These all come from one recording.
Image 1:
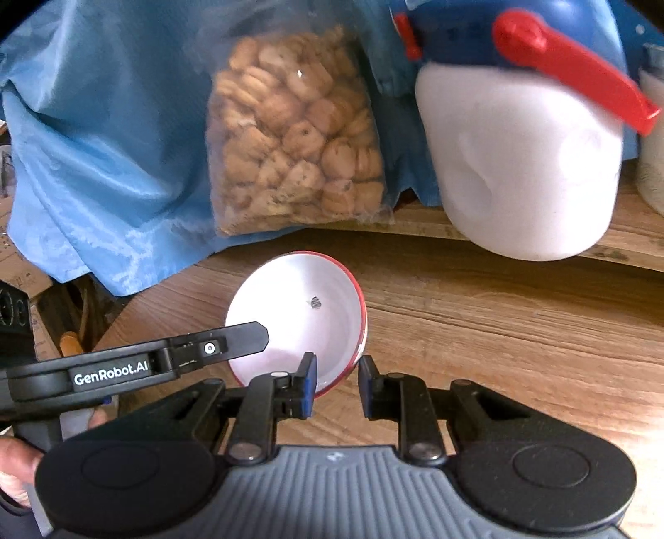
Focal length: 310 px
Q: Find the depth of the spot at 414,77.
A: 0.154 m
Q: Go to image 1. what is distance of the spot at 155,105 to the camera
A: 0.260 m
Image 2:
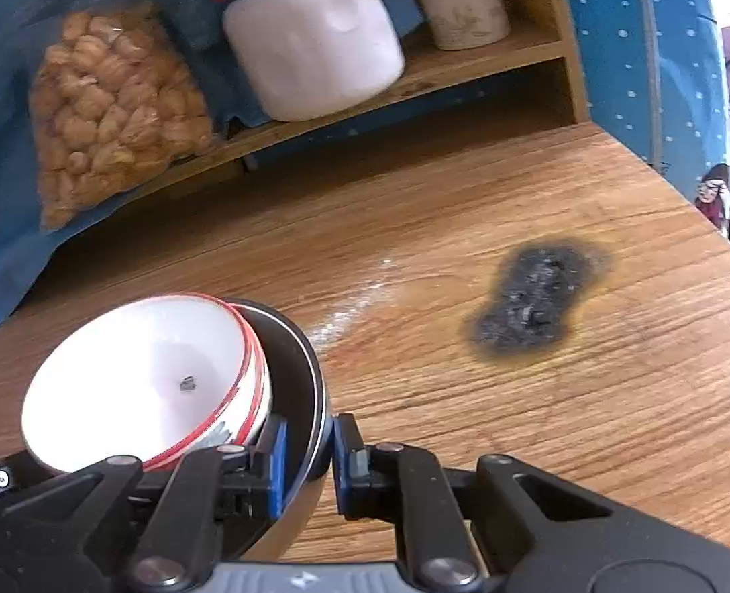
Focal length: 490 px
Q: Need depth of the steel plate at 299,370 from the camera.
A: 0.151 m
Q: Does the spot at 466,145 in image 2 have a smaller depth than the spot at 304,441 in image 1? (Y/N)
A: N
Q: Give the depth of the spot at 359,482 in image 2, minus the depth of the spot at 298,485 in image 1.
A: 0.052 m
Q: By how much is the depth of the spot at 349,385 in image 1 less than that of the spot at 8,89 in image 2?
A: 0.158 m
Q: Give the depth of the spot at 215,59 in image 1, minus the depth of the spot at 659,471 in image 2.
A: 0.041 m
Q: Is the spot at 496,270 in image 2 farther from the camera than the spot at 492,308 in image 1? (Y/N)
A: Y
